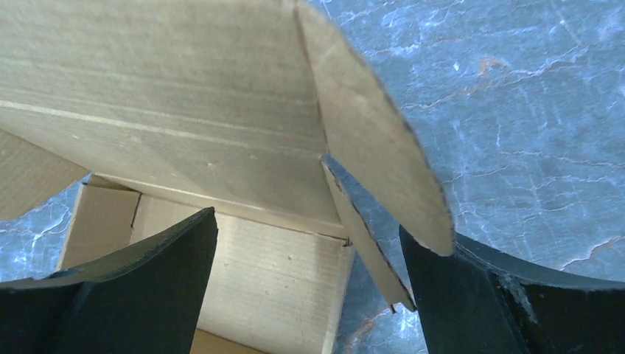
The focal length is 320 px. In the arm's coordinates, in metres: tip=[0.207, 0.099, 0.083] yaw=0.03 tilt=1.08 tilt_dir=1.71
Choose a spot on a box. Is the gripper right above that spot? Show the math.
Box: pixel (191, 99)
Where the gripper would land: (332, 221)
Offset right in the picture ≈ -0.014 m
Offset up in the picture ≈ 0.025 m
Picture right, in the arm's axes = (cos(yaw), sin(yaw)) = (cos(0.03), sin(0.03)) = (1.000, 0.030)
Picture up, in the arm's axes = (-sin(yaw), cos(yaw)) = (-0.030, 1.000)
Move = offset right × picture right + offset up × picture up = -0.014 × (1.000, 0.030) + 0.025 × (-0.030, 1.000) = (-0.015, 0.025) m
New position = tip + move = (0.207, 0.099) + (-0.015, 0.025) = (0.192, 0.124) m
Distance to move = √((-0.015)² + 0.025²) = 0.029 m
Lined up (within 0.02 m)? 0.029 ≥ 0.02, so no
